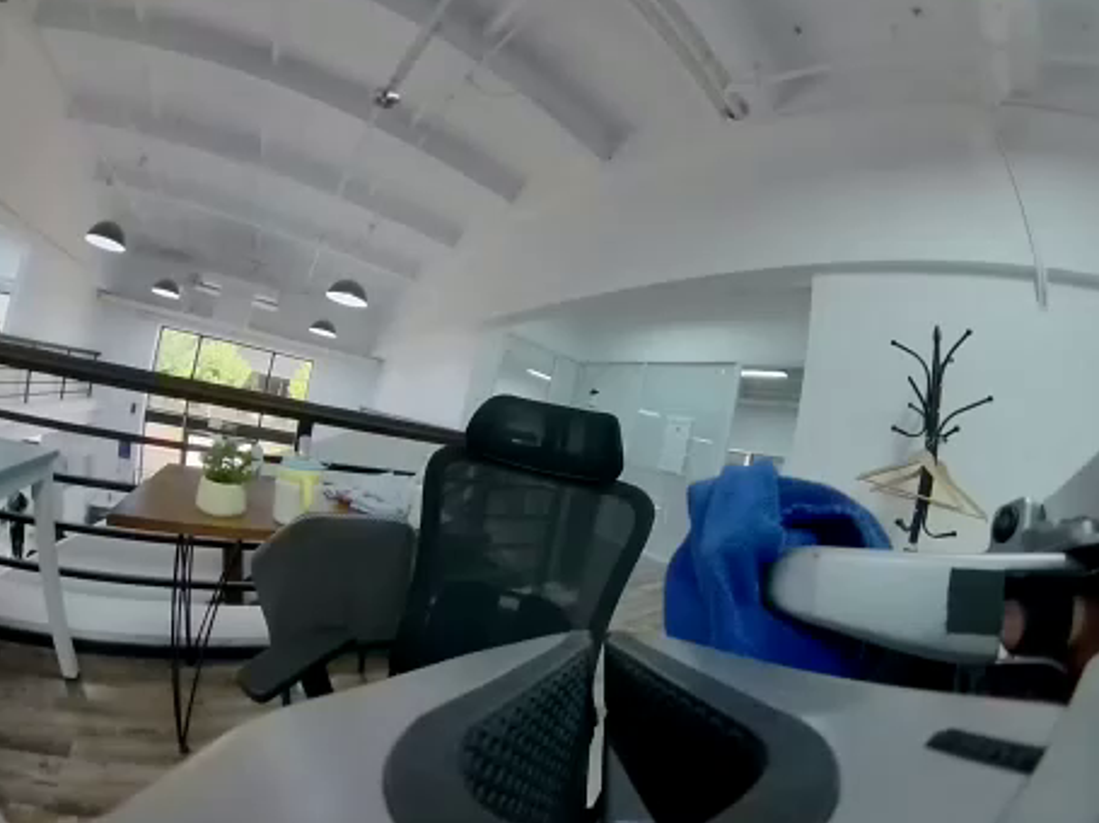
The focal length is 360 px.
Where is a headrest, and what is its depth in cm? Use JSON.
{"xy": [542, 438], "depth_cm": 83.3}
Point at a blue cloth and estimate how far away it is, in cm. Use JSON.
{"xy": [752, 515], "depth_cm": 12.3}
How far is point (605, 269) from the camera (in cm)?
246.5
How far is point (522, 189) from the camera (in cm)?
344.2
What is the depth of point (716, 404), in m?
3.90
